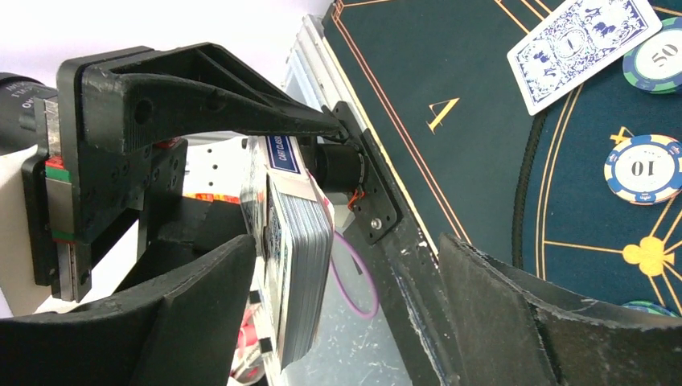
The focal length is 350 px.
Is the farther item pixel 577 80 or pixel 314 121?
pixel 577 80

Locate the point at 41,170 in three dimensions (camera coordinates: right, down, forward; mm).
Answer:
(-93, -8, 104)

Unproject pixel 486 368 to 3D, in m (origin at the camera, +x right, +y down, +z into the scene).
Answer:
(0.038, 0.047, 0.095)

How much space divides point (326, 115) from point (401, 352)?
319 millimetres

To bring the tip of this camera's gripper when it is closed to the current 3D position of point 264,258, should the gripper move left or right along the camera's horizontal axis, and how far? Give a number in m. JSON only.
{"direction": "left", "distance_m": 0.035}

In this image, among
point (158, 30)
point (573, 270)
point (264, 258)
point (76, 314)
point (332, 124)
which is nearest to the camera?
point (76, 314)

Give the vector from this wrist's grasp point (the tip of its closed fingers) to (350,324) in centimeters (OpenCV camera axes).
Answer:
(0.6, 15.2, 34.3)

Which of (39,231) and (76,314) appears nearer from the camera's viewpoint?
(76,314)

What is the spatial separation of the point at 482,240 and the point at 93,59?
302mm

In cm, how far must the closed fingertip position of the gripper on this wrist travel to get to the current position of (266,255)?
3.4

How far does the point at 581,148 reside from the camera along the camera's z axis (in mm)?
245

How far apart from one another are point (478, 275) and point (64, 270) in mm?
141

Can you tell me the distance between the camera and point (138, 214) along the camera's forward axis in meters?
0.165

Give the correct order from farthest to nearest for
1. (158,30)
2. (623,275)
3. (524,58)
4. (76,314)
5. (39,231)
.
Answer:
(158,30) → (524,58) → (623,275) → (39,231) → (76,314)

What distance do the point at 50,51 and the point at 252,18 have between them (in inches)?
11.35

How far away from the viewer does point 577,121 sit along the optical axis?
0.247 metres

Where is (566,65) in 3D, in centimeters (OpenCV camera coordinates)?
(15.5, -9.4, 24.5)

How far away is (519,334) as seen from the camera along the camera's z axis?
0.078m

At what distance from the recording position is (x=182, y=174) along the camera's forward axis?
0.665 feet

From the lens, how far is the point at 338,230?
1.677ft

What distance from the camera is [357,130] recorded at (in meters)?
0.464

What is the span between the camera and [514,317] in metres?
0.080

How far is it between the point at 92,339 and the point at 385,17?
0.447 meters

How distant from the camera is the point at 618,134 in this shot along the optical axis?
22.6 centimetres

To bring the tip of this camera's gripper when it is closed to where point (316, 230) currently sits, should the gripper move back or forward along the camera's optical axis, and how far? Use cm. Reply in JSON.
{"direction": "back", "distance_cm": 3.7}

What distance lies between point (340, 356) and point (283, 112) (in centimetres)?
44.6
